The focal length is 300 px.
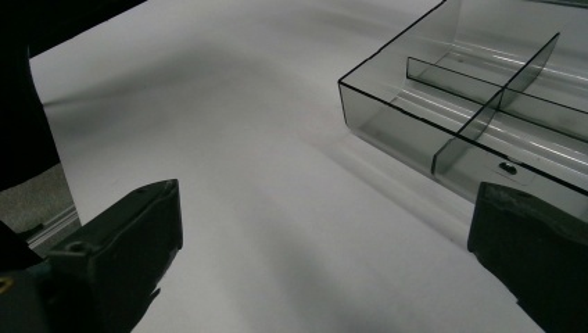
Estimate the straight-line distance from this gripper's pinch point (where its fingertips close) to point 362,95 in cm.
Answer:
6.7

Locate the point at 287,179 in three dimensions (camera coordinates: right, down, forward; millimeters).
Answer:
(-4, 9, 191)

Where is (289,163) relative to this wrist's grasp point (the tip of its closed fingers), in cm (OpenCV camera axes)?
(-1.2, -0.9, 8.6)

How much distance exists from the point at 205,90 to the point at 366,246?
0.20 meters

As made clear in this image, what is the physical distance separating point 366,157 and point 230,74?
0.16 metres

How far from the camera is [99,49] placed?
0.41 meters

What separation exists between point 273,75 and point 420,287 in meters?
0.20

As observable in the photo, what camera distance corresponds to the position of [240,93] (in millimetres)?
260

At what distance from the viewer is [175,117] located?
0.26 m

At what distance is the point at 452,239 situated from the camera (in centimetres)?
14.3

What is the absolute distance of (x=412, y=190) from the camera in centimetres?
16.3

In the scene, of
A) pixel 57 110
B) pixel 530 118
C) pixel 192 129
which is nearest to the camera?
pixel 530 118

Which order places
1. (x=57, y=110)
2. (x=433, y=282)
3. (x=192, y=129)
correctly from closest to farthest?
(x=433, y=282), (x=192, y=129), (x=57, y=110)

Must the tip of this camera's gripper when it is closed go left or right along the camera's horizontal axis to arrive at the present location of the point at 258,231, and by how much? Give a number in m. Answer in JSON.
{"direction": "left", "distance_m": 0.029}

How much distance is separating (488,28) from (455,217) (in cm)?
14.4

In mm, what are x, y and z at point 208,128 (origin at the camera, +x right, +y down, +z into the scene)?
(-68, -30, 242)

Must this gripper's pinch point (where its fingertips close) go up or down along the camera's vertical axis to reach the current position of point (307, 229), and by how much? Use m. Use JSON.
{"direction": "down", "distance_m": 0.028}

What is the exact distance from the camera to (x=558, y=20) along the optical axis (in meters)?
0.17

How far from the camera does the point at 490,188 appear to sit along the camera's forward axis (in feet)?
0.25

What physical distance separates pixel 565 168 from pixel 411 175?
7.2 cm

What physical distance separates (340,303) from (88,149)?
0.843 feet

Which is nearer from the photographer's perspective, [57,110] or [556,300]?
[556,300]

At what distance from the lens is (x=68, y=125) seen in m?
0.30

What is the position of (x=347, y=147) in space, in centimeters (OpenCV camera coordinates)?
(3.5, -1.2, 19.3)

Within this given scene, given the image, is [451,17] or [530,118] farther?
[451,17]

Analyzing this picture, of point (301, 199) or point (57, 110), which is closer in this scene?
point (301, 199)

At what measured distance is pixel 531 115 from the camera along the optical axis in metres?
0.17
